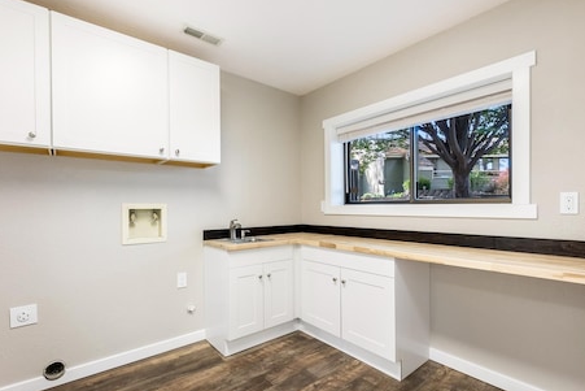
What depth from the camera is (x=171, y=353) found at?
242 cm

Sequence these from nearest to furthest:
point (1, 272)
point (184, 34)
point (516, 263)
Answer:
point (516, 263) → point (1, 272) → point (184, 34)

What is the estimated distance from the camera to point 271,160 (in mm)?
3219

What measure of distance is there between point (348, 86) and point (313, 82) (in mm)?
382

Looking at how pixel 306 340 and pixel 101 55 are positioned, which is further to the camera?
pixel 306 340

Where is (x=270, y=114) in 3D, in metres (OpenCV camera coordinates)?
(-0.21, -0.80, 3.23)

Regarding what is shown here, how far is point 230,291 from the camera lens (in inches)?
92.5

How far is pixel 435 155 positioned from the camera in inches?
94.3

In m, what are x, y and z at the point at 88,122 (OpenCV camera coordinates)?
(-1.21, -0.43, 1.95)

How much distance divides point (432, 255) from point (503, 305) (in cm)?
60

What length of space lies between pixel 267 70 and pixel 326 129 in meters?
0.77

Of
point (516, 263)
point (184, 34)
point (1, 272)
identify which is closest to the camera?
point (516, 263)

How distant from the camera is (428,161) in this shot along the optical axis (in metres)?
2.44

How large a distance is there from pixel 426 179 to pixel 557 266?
3.75 feet

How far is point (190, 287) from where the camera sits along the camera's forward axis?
263cm

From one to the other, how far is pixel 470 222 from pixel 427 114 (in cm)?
85

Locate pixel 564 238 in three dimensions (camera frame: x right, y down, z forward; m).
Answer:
(1.49, 0.24, 1.64)

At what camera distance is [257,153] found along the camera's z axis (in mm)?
3113

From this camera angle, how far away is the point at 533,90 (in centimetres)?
179

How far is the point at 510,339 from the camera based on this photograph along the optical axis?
182 cm

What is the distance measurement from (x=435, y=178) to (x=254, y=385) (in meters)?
1.95

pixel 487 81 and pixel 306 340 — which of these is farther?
pixel 306 340
